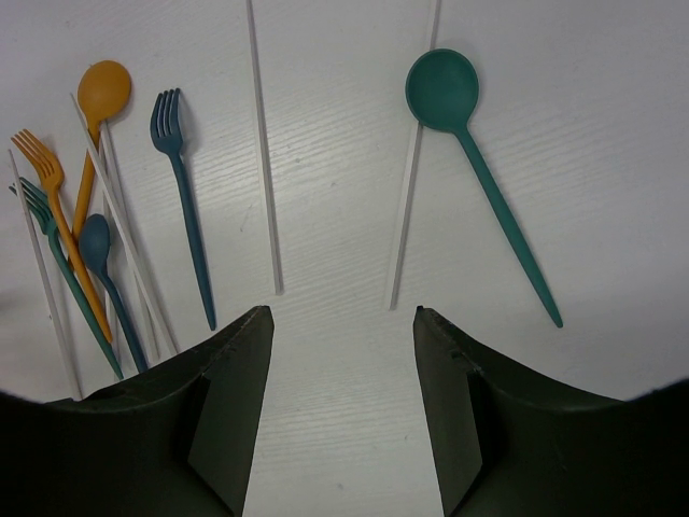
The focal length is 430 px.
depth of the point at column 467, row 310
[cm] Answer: 26.4 cm
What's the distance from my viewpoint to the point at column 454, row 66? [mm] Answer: 239 mm
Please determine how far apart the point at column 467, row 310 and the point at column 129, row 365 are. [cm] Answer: 26.5 cm
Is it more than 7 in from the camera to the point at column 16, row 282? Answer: yep
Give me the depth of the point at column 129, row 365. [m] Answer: 0.338 m
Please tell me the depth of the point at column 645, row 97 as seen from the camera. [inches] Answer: 9.0 in
